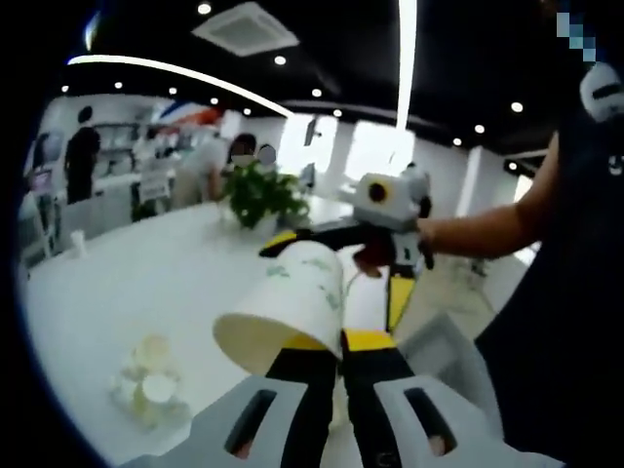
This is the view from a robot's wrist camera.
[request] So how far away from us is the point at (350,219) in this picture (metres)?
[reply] 0.303 m
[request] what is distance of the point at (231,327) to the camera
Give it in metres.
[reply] 0.094 m
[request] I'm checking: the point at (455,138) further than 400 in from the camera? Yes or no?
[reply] no
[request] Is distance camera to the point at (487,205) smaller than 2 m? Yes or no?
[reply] no
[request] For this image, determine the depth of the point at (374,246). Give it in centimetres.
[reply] 29.2 cm
